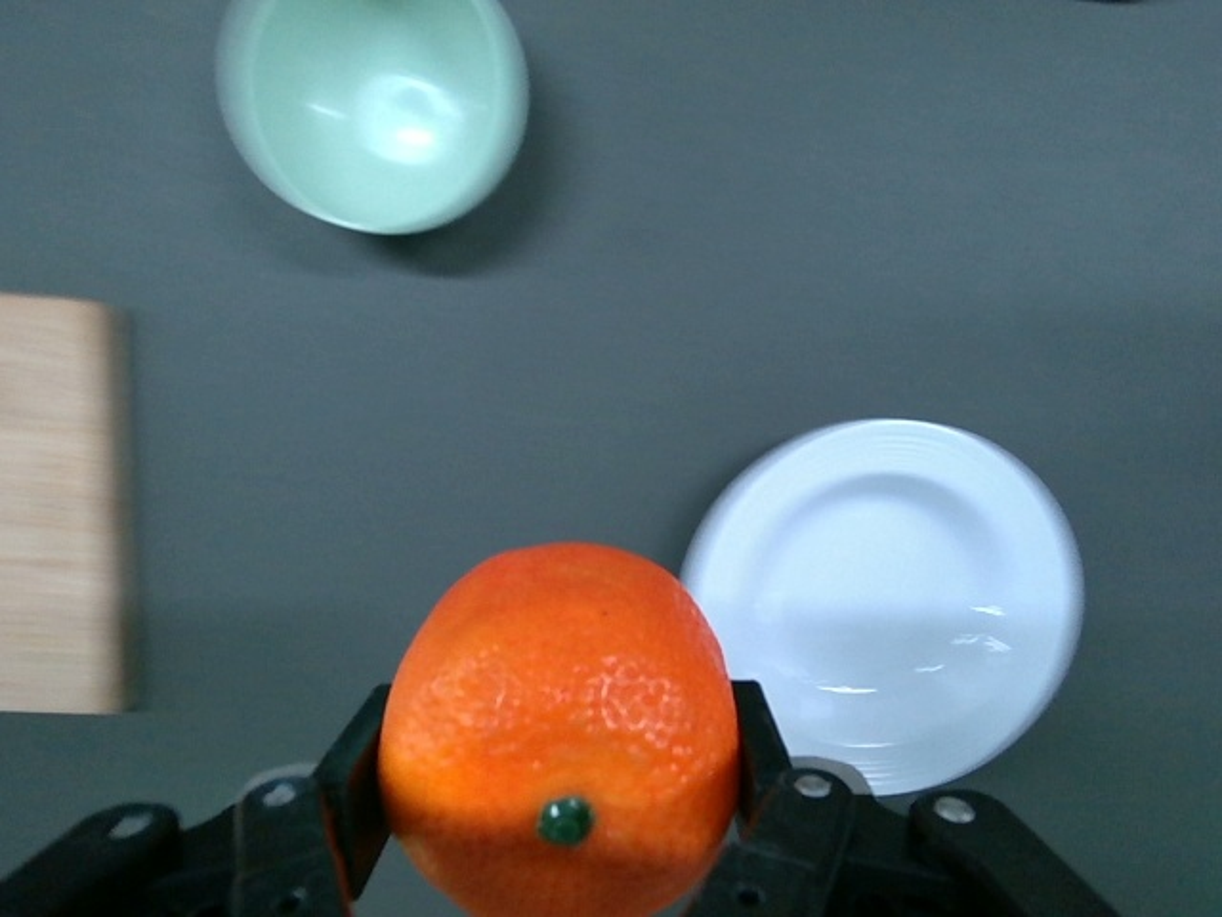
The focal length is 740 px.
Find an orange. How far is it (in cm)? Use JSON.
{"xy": [558, 753], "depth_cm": 11.7}
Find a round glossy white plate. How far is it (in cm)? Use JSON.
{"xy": [884, 572], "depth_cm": 44.4}
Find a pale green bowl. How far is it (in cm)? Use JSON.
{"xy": [375, 113], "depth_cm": 39.6}
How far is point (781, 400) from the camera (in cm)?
43.5
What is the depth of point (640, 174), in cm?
41.3
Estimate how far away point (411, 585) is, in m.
0.442
